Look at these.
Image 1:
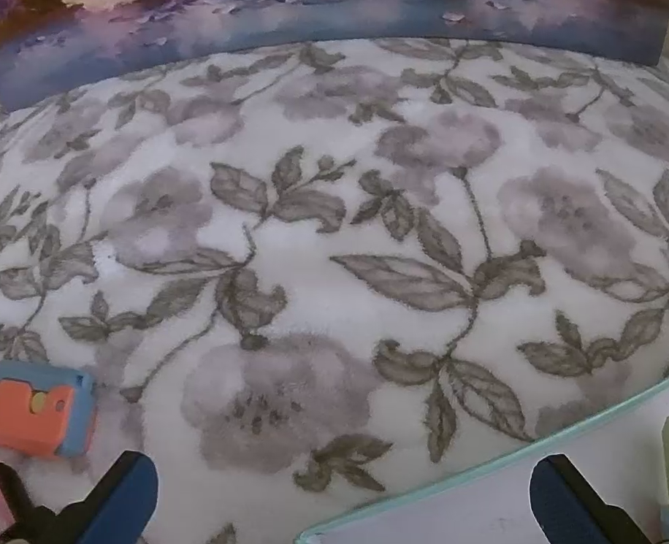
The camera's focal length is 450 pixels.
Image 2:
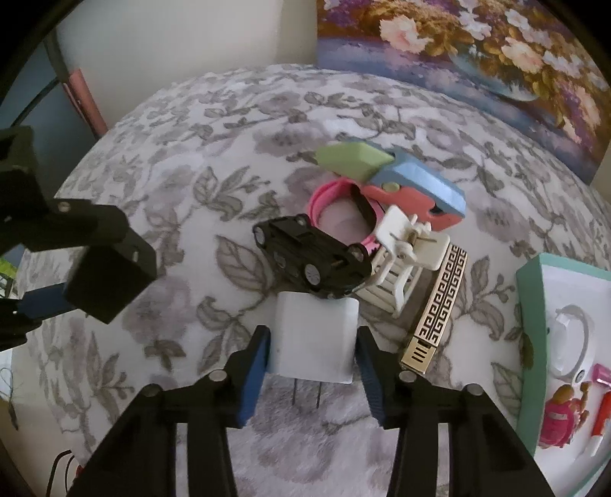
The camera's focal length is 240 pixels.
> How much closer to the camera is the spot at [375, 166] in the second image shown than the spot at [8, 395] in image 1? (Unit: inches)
1.7 inches.
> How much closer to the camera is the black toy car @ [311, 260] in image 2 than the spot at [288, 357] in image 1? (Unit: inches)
2.7 inches.
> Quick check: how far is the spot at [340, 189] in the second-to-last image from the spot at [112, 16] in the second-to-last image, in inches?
9.6 inches.
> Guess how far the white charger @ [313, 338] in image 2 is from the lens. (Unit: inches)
4.3 inches.
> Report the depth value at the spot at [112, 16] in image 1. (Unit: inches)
10.9 inches.
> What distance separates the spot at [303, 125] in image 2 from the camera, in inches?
8.5 inches.
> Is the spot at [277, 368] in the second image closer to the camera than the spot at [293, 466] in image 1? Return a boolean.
True
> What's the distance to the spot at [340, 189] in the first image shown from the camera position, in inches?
8.8 inches.
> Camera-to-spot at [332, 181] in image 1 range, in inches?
8.9 inches.
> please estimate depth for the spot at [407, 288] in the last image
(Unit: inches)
4.9 inches.
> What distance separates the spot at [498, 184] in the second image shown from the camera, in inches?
6.6 inches.
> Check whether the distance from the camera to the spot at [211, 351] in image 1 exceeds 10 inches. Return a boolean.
False
